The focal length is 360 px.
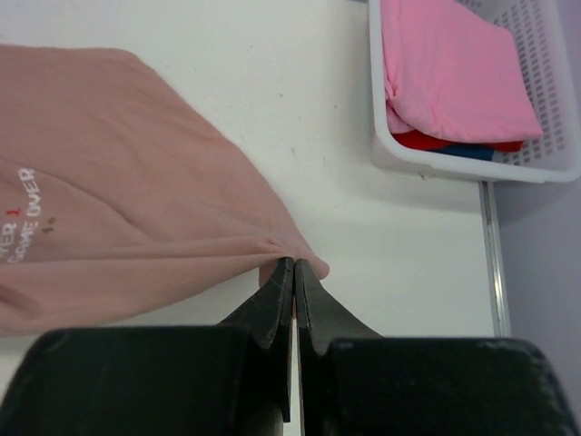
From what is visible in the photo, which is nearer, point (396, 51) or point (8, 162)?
point (8, 162)

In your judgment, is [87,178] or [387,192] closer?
[87,178]

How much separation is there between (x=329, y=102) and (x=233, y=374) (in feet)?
1.60

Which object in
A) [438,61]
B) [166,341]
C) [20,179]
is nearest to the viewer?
[166,341]

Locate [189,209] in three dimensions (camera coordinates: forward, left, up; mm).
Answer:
(389, 118, 16)

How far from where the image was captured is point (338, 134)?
474mm

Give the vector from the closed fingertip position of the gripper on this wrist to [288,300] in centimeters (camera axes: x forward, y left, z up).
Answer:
(-4.8, 0.1, -0.4)

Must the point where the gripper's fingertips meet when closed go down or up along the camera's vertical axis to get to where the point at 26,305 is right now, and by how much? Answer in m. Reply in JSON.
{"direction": "down", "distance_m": 0.056}

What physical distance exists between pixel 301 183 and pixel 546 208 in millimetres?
323

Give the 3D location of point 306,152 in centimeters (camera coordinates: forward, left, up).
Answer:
(45.8, -1.1, 9.2)

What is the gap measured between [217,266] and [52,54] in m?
0.34

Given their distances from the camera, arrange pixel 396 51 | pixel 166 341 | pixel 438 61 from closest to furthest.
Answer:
pixel 166 341
pixel 396 51
pixel 438 61

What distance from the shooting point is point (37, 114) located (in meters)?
0.40

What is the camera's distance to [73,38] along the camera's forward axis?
1.442 feet

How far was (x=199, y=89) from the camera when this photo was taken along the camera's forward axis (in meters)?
0.45

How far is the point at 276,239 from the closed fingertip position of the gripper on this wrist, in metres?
0.24

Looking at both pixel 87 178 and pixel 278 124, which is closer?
pixel 87 178

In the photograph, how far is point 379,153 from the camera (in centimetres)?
43.1

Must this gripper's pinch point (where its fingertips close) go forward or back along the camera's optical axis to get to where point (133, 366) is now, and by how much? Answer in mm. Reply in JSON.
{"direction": "back", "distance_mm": 117}

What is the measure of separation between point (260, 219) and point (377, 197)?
0.525 ft

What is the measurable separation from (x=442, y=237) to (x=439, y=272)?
4.7 centimetres

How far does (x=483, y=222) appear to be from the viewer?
494 mm

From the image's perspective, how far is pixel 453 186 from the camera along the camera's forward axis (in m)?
0.49

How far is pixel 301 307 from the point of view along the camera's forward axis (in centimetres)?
9.5

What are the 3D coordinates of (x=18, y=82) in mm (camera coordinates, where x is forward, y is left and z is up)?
(410, 324, 164)

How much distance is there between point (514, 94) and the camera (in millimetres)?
464

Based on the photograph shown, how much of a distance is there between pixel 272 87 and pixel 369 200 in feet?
0.64
